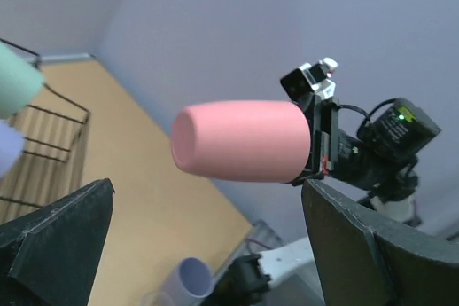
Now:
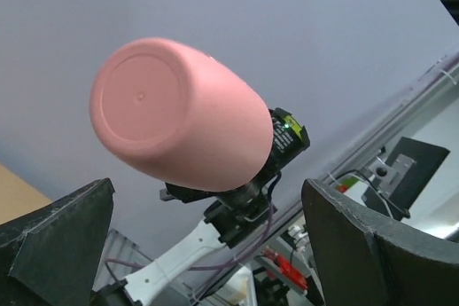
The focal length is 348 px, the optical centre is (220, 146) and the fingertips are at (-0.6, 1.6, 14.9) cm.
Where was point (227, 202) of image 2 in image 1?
[357, 186]
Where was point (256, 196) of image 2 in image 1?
[384, 181]
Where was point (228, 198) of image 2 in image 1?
[352, 182]
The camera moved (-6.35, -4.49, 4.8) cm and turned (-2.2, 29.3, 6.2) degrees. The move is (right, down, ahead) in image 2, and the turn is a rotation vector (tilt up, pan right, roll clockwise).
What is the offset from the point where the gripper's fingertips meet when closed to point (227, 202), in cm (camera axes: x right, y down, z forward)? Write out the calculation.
In image 1: (357, 186)
Lens distortion: small
Without the rotation = (357, 186) rotated by (2.2, -29.3, -6.2) degrees = (175, 166)
Disparity in x = 175 - 227 = -52 px
Pixels from centre = 175 - 220 = -45 px
Depth = (focal length · move right - pixels from centre · move ahead) / disparity = (348 · (-6.35) - (-45) · 4.8) / (-52) = (-2209.8 - (-216)) / (-52) = -1993.8 / (-52) = 38.3 cm
Right of the camera = (x - centre x) · depth / focal length = (227 - 220) · 38.3 / 348 = 0.8 cm
Down from the camera = (y - centre y) · depth / focal length = (202 - 146) · 38.3 / 348 = 6.2 cm
Offset = (right, down, depth) - fingertips = (0.8, 6.2, 38.3) - (-0.6, 1.6, 14.9) = (1.4, 4.6, 23.4) cm
If I closed now, would that point be between the fingertips? no
